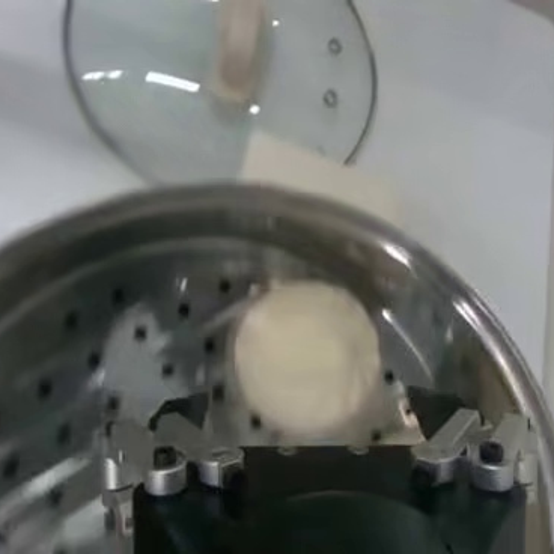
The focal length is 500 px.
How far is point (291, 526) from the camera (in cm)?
12.9
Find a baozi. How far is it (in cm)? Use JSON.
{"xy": [307, 362], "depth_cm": 22.6}
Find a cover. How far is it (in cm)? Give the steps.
Pixel: (149, 89)
Edges: (76, 91), (374, 91)
Apparent size = 374 - 76 = 298 px
True size ≈ 27.5 cm
Depth = focal length * true size / apparent size = 500 * 27.5 / 298 = 46.1 cm
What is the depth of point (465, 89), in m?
0.524
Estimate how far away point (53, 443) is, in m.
0.228
